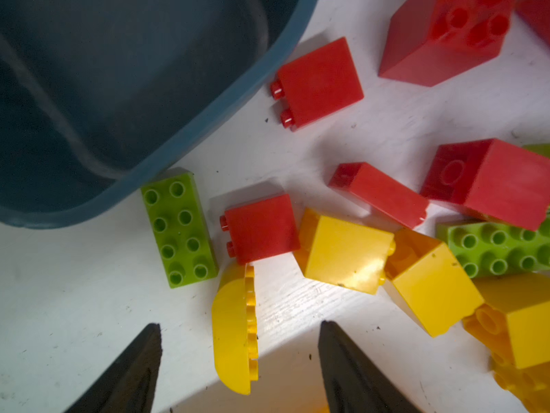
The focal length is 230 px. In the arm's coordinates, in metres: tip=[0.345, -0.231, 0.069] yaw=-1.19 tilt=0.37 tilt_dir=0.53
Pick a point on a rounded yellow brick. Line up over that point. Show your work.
Rounded yellow brick: pixel (233, 332)
Spot straight below the gripper: (246, 301)
Error right in the picture: about -0.006 m
Error up in the picture: about -0.016 m
Picture right, in the arm's axes = (cos(yaw), sin(yaw)) = (cos(-1.19), sin(-1.19)) = (0.372, -0.928)
Picture up, in the arm's axes = (-sin(yaw), cos(yaw)) = (0.928, 0.372)
Move = error right * picture right + error up * picture up = -0.006 * (0.372, -0.928) + (-0.016) * (0.928, 0.372) = (-0.017, 0.000) m
New position = tip + move = (0.345, -0.231) + (-0.017, 0.000) = (0.328, -0.231) m
Distance to move = sqrt((-0.017)^2 + 0.000^2) = 0.017 m
Lined up to begin with (within 0.02 m)? 0.017 < 0.02, so yes
